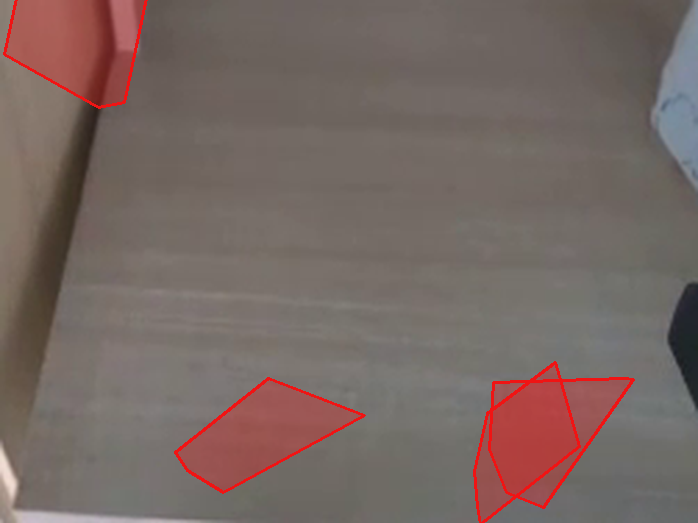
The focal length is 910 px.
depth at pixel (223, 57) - 587 millimetres
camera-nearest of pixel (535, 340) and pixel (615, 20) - pixel (535, 340)
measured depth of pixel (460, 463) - 422 millimetres
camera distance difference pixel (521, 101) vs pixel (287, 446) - 175 millimetres
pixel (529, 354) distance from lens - 467 millimetres
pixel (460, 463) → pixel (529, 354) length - 74 millimetres
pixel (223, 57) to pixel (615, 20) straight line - 260 millimetres
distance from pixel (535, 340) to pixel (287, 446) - 139 millimetres
